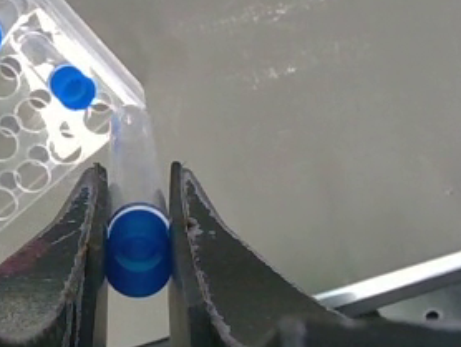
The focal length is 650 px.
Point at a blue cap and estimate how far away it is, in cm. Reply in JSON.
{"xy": [136, 241], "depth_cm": 12.1}
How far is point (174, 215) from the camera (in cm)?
11.6
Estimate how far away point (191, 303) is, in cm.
7.9
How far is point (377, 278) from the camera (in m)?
0.332
